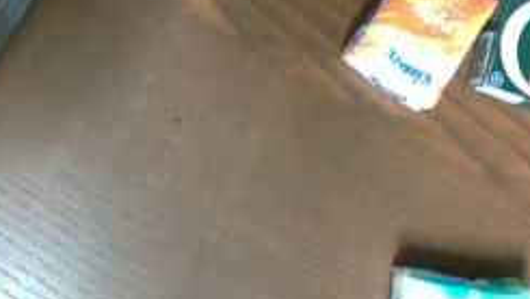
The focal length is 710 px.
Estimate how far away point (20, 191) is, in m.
0.357
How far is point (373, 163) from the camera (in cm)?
39.0
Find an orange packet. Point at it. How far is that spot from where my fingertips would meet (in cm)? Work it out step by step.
Where the fingertips would meet: at (249, 294), depth ~ 9.5 cm
Orange packet: at (412, 42), depth ~ 36.9 cm
Ahead = object depth - fingertip depth = 36.9 - 9.5 = 27.4 cm
Right of the fingertips ~ 8.2 cm
Down from the fingertips ~ -3.5 cm
Distance = sqrt(ahead**2 + right**2 + down**2) = sqrt(27.4**2 + 8.2**2 + (-3.5)**2) = 28.8 cm
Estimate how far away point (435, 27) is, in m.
0.372
